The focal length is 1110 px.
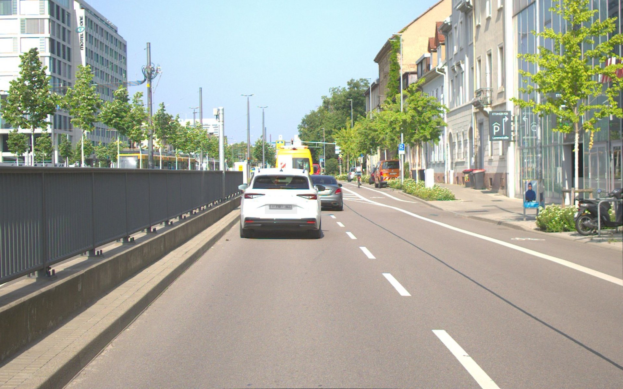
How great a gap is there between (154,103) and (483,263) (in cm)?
5265

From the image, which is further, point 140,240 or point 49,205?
point 140,240

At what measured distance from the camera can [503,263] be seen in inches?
732

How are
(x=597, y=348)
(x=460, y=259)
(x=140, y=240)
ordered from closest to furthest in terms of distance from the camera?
(x=597, y=348) → (x=140, y=240) → (x=460, y=259)

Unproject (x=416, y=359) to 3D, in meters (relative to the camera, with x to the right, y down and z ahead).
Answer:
(0.86, 1.35, 8.94)

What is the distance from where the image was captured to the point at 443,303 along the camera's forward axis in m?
12.8

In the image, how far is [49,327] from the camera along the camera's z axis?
29.5 feet

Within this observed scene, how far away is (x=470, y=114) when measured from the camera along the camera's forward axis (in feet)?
240

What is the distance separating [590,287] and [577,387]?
24.5 ft

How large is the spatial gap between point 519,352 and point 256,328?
108 inches

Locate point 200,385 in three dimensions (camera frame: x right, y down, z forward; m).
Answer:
(-0.77, 1.37, 7.83)

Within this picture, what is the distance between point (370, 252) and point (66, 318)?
11.6 meters

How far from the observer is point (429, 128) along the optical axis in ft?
213

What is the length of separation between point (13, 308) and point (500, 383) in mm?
3544

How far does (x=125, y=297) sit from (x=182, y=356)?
2.95 meters

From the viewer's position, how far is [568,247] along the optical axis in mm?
23103

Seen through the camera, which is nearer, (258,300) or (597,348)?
(597,348)

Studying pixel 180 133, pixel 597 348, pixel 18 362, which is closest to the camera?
pixel 18 362

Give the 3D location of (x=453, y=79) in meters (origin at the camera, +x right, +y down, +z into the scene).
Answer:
(10.38, -7.93, 79.99)

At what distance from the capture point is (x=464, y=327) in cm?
1085

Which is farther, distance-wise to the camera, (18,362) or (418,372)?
(418,372)

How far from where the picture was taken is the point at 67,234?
10702 mm

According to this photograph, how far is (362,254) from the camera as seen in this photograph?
19945 millimetres
